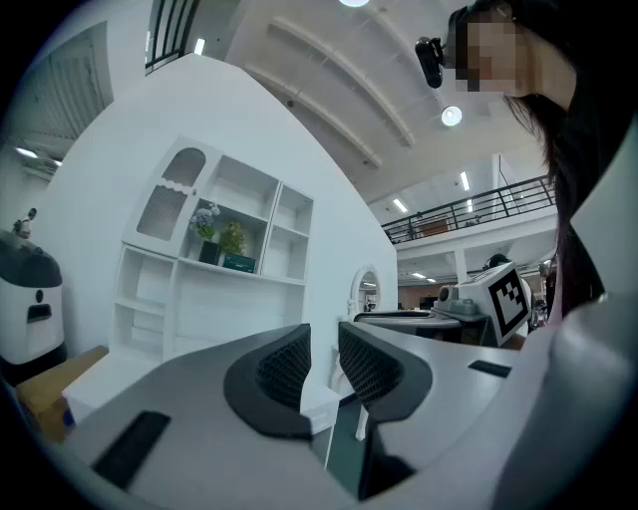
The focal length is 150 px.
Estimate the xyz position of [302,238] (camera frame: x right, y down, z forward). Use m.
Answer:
(-0.123, -0.096, 1.039)

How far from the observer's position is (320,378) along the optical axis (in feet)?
3.678

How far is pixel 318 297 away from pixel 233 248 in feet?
2.597

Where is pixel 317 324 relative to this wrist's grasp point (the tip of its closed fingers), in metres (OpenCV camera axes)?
(-0.032, 0.568, 1.112)

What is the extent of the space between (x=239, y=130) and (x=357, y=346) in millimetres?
1681

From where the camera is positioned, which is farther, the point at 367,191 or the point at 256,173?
the point at 367,191

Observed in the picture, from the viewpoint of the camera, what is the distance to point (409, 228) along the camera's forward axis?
4.341 metres

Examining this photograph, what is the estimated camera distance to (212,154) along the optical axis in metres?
0.664

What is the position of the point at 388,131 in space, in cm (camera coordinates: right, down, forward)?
(242.1, -429.8, 425.7)

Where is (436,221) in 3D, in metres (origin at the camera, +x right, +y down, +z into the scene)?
(3.408, -0.904, 3.759)

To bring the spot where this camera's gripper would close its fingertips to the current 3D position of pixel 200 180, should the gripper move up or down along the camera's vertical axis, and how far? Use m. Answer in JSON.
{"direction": "up", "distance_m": 0.425}

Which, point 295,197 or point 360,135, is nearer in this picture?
point 295,197

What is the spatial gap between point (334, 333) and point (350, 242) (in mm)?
982

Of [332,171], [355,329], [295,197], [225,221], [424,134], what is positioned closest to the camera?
[355,329]

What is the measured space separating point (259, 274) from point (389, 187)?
6057 millimetres

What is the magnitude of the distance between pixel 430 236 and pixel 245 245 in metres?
4.439

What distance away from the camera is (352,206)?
1.881m

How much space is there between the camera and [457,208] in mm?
3420

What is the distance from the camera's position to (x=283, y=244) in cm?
114.4

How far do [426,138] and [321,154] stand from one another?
540.3 cm

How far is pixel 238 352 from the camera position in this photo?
2.34 inches

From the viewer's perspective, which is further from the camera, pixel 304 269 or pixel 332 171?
pixel 332 171

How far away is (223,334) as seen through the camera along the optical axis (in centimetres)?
77.2

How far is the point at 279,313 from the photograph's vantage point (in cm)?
103.1

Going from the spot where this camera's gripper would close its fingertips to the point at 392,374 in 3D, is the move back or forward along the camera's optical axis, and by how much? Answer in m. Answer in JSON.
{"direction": "back", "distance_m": 0.055}

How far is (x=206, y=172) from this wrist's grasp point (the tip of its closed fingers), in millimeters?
945

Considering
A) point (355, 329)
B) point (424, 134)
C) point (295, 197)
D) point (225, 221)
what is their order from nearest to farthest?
point (355, 329), point (225, 221), point (295, 197), point (424, 134)
